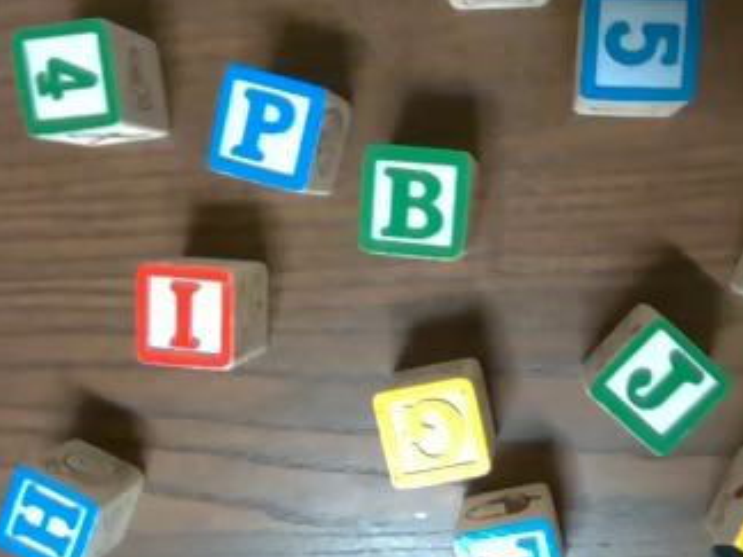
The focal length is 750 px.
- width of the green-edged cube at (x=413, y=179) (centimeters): 3
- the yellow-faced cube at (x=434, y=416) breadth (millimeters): 33
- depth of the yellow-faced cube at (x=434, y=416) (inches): 9
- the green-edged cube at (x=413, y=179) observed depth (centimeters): 21
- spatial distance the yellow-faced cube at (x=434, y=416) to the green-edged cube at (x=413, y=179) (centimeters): 7
